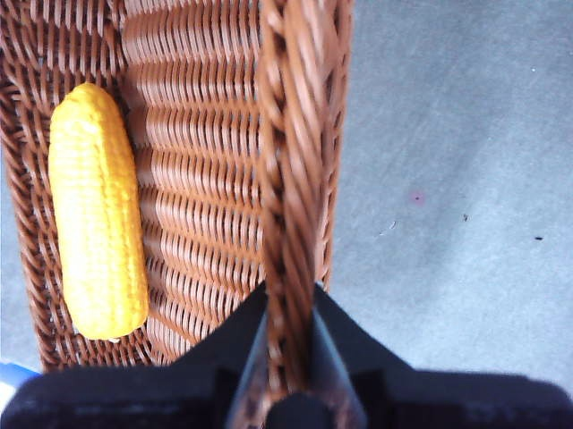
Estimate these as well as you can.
Camera distance of the corn at pixel [98, 209] in cm?
Answer: 21.2 cm
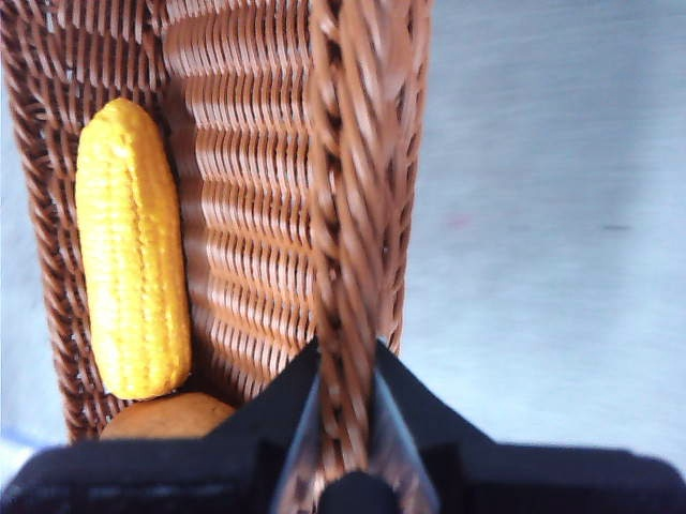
Camera distance of the long bright-yellow corn cob at pixel [132, 246] in cm?
Answer: 21.1 cm
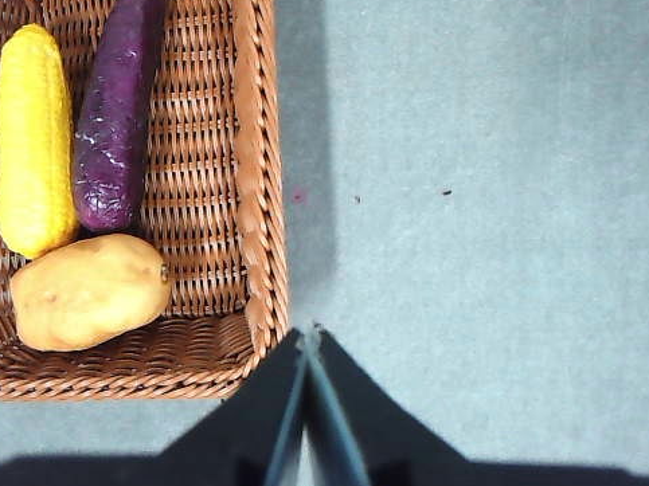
Camera distance of the basket at pixel [255, 175] in cm?
Answer: 29.9 cm
